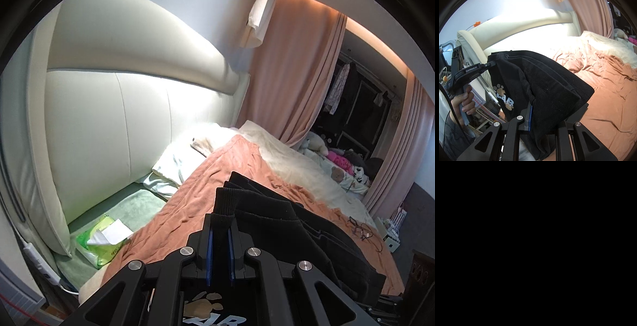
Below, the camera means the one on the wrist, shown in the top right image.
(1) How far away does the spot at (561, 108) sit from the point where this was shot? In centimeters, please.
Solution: 7.3 centimeters
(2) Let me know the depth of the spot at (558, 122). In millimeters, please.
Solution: 68 millimeters
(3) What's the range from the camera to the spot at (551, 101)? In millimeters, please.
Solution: 82 millimeters
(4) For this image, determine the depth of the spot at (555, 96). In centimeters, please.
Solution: 8.2 centimeters
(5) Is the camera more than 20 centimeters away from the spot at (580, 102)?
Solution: no
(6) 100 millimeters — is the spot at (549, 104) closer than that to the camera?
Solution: yes
